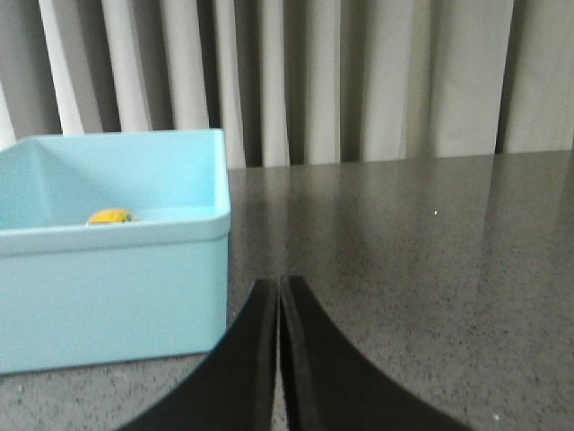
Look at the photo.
z offset point (445,161) from point (382,400) (cm)	71.5
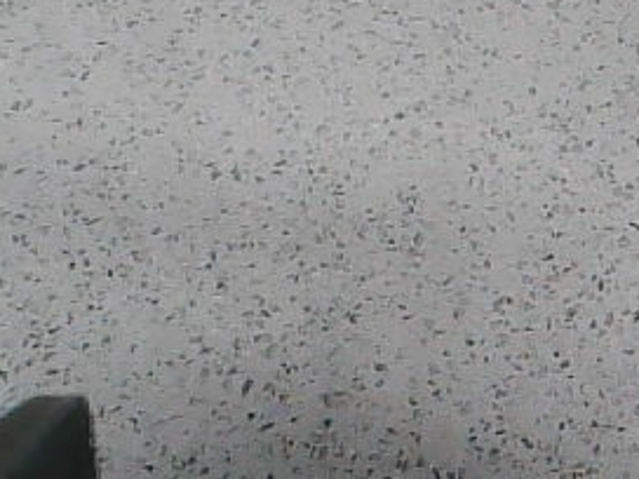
z offset point (102,50) from point (635,287) (cm)	4.8
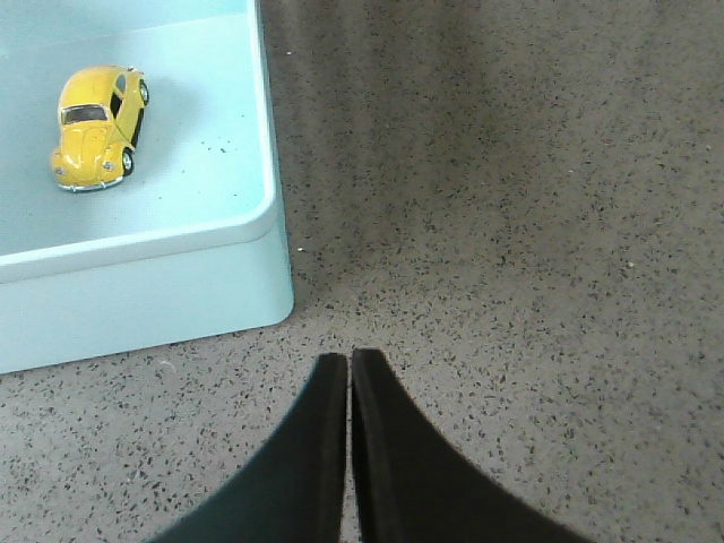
z offset point (679,78) from point (598,332) (cm)	10.4
